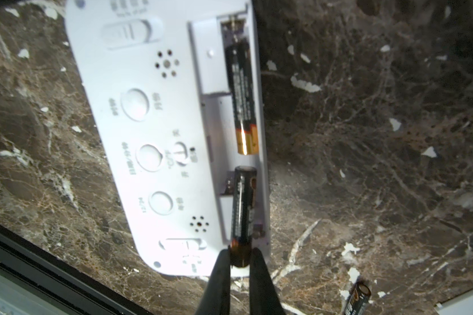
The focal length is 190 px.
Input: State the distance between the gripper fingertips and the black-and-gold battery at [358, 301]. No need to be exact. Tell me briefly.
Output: Approximately 0.12 m.
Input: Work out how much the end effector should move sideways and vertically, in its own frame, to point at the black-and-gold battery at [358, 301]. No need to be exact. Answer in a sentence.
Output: It's 0.09 m right and 0.07 m down.
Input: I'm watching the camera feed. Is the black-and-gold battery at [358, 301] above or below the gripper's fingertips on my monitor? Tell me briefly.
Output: The black-and-gold battery at [358, 301] appears below the gripper's fingertips in the picture.
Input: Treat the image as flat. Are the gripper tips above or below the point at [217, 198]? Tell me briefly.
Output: In the image, the gripper tips are below the point at [217, 198].
